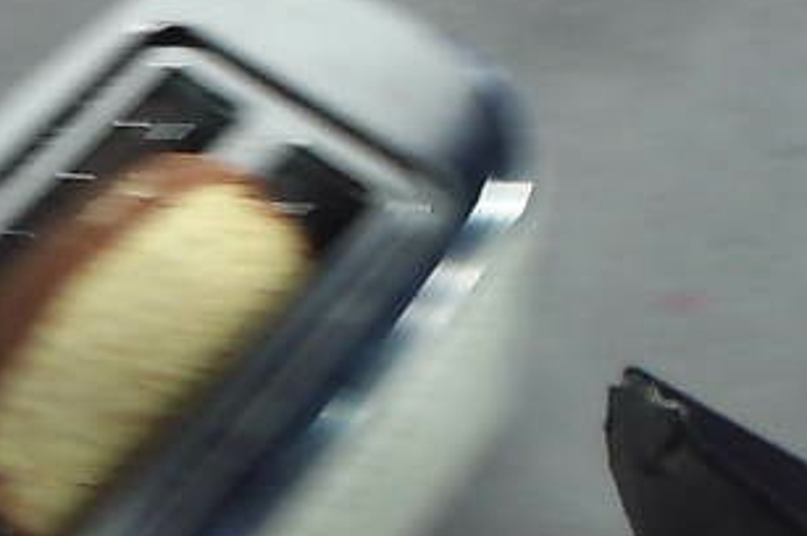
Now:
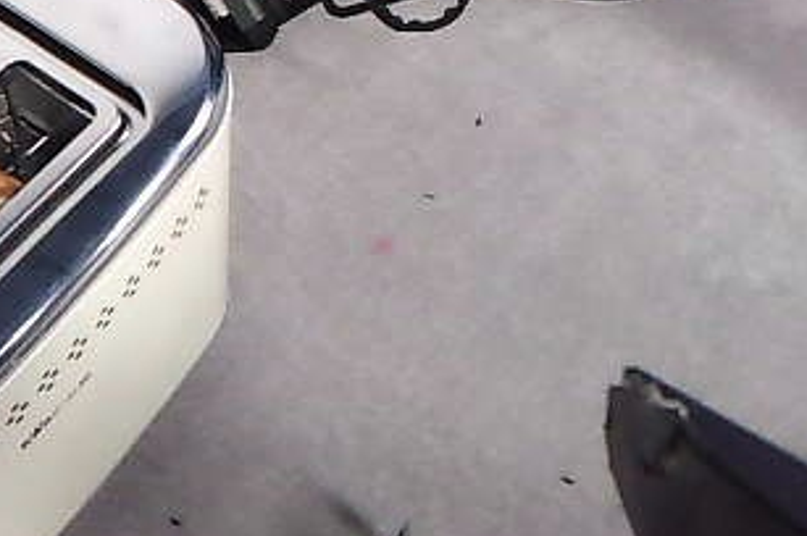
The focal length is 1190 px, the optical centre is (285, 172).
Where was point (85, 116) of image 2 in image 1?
[373, 203]
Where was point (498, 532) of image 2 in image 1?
out of view
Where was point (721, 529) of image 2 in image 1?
on the gripper
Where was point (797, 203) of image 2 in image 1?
out of view
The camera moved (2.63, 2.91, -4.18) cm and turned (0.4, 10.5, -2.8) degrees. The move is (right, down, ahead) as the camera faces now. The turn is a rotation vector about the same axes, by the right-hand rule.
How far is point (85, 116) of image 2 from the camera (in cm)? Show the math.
Same point in image 1: (373, 203)
Lens distortion: small
Corrected for the turn = (373, 203) rotated by (-0.4, -10.5, 2.8) degrees = (152, 210)
Parallax in y = 210 - 116 = 94 px
Pixels from centre = 210 - 172 = 38 px
Depth = (focal length * move down - pixels from centre * move ahead) / parallax = (1190 * 2.91 - 38 * (-4.18)) / 94 = (3462.9 - (-158.84)) / 94 = 3621.74 / 94 = 38.5 cm
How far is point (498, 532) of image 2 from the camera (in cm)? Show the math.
Same point in image 1: out of view, so can't triangulate
Depth by eye ≈ 49.7 cm
